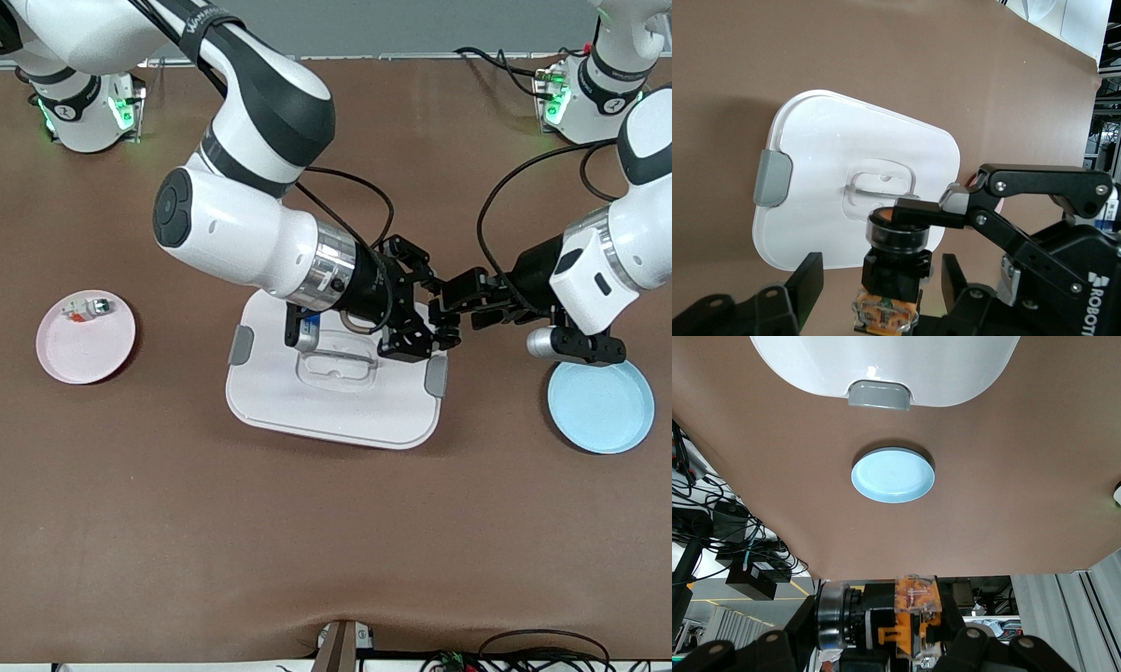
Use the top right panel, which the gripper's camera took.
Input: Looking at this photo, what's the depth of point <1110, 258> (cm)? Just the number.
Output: 18.2
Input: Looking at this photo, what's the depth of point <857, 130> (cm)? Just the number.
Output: 37.6
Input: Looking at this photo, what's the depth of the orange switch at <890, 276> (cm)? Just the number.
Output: 21.7
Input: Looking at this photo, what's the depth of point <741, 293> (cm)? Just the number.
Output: 45.7
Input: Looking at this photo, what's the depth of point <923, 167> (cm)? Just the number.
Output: 46.9
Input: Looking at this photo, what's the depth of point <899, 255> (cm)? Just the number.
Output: 21.6
